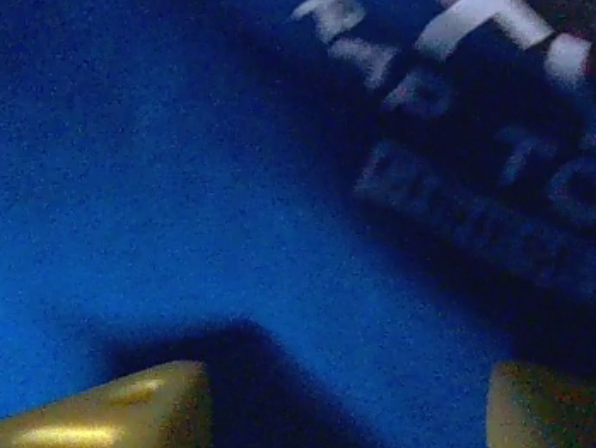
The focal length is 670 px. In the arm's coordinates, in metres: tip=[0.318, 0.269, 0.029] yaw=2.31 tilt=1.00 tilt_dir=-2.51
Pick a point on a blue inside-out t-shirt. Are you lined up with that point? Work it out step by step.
Blue inside-out t-shirt: pixel (45, 106)
Where the gripper would land if lowered vertically: (332, 413)
Offset right in the image: about -0.054 m
Offset up in the image: about 0.052 m
Image right, in the arm's axes = (cos(yaw), sin(yaw)) = (cos(2.31), sin(2.31)) = (-0.674, 0.739)
Image up, in the arm's axes = (-sin(yaw), cos(yaw)) = (-0.739, -0.674)
Move = offset right * image right + offset up * image up = -0.054 * (-0.674, 0.739) + 0.052 * (-0.739, -0.674) = (-0.002, -0.075) m
Target = tip + move = (0.318, 0.269) + (-0.002, -0.075) = (0.316, 0.194) m
Distance to move = sqrt((-0.002)^2 + (-0.075)^2) = 0.075 m
Lined up (within 0.02 m)? 0.075 >= 0.02, so no
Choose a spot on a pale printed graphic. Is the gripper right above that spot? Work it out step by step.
Pale printed graphic: pixel (567, 55)
Where the gripper would land if lowered vertically: (332, 413)
Offset right in the image: about 0.053 m
Offset up in the image: about 0.076 m
Image right, in the arm's axes = (cos(yaw), sin(yaw)) = (cos(2.31), sin(2.31)) = (-0.674, 0.739)
Image up, in the arm's axes = (-sin(yaw), cos(yaw)) = (-0.739, -0.674)
Move = offset right * image right + offset up * image up = 0.053 * (-0.674, 0.739) + 0.076 * (-0.739, -0.674) = (-0.092, -0.012) m
Target = tip + move = (0.318, 0.269) + (-0.092, -0.012) = (0.226, 0.257) m
Distance to move = sqrt((-0.092)^2 + (-0.012)^2) = 0.093 m
Lined up (within 0.02 m)? 0.093 >= 0.02, so no
